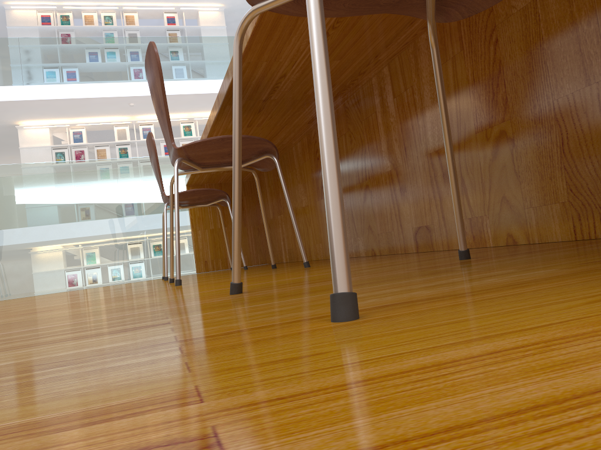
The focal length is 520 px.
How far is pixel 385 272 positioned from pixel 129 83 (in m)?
8.01

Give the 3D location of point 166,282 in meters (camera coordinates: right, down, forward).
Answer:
(-0.51, 0.22, 1.99)

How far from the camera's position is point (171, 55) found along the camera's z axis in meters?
8.27

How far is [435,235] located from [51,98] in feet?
25.1

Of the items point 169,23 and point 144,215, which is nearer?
point 144,215

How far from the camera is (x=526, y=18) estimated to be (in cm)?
99

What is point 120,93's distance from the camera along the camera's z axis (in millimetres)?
7890

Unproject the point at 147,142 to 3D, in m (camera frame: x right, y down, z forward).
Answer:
(-0.73, -0.39, 2.47)

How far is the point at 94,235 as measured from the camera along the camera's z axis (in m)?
3.11

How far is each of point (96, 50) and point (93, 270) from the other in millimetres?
5997

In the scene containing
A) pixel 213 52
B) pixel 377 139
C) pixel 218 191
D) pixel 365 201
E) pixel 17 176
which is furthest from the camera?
pixel 213 52

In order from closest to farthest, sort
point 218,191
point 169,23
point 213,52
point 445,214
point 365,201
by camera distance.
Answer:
point 445,214, point 365,201, point 218,191, point 213,52, point 169,23

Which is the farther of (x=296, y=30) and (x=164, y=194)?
(x=164, y=194)

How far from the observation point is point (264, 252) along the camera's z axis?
3.37 meters

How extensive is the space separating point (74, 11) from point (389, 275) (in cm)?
1002

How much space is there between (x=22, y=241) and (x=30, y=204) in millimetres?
214

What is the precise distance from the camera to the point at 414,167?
1.45 meters

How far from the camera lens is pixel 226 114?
182cm

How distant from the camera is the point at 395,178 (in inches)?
61.6

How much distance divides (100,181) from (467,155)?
251 centimetres

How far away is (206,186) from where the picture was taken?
3.30 m

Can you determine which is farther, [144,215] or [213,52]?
[213,52]

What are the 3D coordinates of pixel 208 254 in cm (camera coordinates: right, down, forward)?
(-58, 19, 327)
